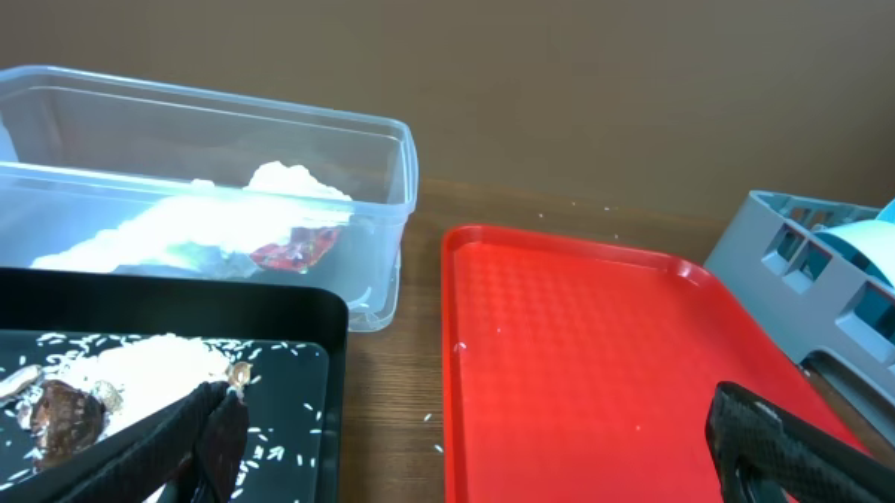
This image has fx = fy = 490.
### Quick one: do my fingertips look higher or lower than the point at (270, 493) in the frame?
The fingertips are higher in the frame.

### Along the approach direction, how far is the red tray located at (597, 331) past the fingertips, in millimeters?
264 millimeters or so.

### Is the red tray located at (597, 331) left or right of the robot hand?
Right.

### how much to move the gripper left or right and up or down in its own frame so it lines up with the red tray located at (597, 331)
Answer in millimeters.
Shift 103 millimeters right and 181 millimeters down.

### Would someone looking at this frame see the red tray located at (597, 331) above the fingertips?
Yes.

